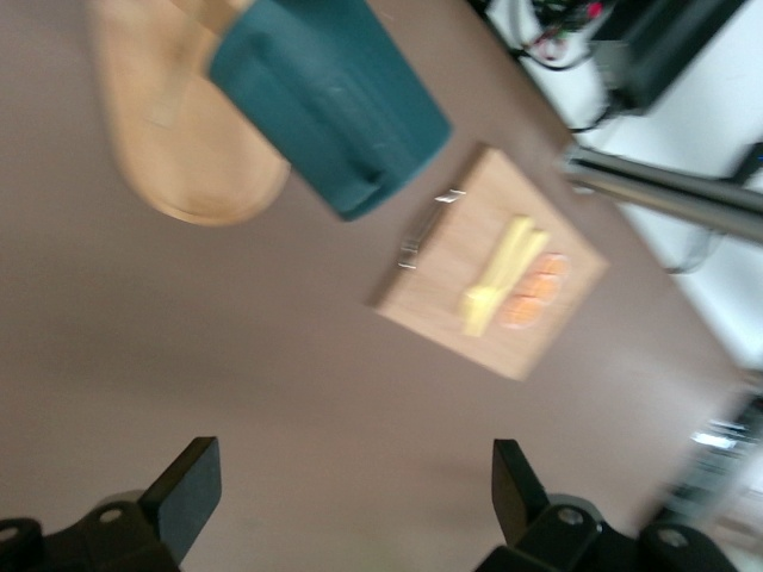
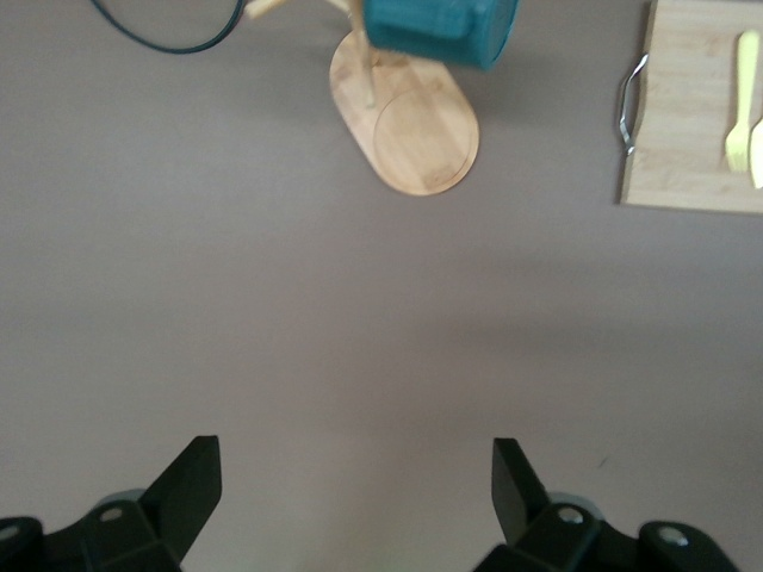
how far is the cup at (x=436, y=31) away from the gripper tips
0.305 m.
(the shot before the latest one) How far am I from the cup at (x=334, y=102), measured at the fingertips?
0.150 m.
